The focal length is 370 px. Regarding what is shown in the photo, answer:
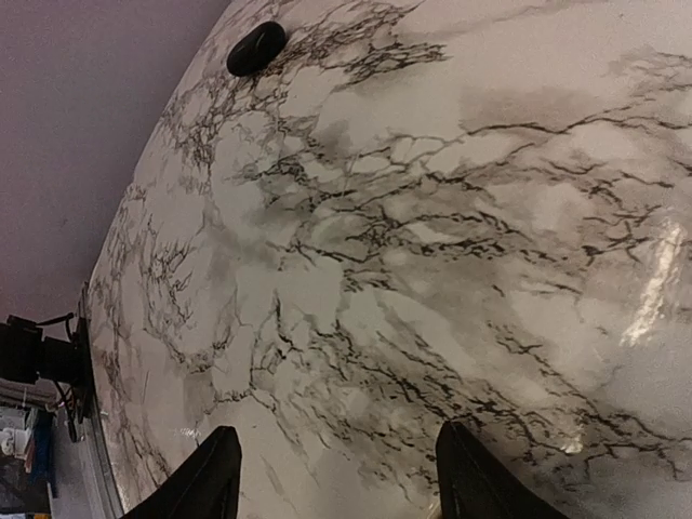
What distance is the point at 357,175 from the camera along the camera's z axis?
0.520 ft

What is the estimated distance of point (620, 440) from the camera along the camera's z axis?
0.211 feet

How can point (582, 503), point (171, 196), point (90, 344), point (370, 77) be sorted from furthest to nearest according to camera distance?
1. point (90, 344)
2. point (171, 196)
3. point (370, 77)
4. point (582, 503)

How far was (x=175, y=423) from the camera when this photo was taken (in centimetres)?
20.4

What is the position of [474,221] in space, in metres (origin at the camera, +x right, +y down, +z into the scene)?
(0.044, -0.011, 0.114)

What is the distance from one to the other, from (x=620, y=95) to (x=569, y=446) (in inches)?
4.11

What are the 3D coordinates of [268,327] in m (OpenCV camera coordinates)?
(-0.031, 0.032, 0.168)

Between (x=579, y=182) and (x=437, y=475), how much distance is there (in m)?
0.095

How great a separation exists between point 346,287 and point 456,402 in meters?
0.062

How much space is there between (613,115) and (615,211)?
0.033 m

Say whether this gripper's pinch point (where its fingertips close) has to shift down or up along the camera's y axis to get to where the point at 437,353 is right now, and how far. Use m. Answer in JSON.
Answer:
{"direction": "up", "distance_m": 0.023}

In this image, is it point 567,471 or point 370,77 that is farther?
point 370,77

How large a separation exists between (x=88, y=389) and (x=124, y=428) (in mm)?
175

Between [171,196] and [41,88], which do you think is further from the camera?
[41,88]

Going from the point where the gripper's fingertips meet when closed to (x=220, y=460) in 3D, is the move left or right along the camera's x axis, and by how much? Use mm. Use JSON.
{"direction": "left", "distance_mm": 30}

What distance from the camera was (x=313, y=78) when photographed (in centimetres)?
21.7

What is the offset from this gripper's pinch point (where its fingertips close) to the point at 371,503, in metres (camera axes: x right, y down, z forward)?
(0.010, 0.029, 0.011)

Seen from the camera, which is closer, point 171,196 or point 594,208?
point 594,208

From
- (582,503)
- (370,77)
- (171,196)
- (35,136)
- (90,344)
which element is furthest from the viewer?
(35,136)

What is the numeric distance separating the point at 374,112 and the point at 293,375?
4.81 inches

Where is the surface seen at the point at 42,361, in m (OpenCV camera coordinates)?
(-0.404, 0.144, 0.388)

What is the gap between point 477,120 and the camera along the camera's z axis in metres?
0.124

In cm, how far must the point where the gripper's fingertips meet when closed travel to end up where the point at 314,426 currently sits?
4.1

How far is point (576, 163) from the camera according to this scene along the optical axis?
0.094 meters

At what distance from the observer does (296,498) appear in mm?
125

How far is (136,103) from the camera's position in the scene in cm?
56.5

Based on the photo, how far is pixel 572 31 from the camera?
0.103 metres
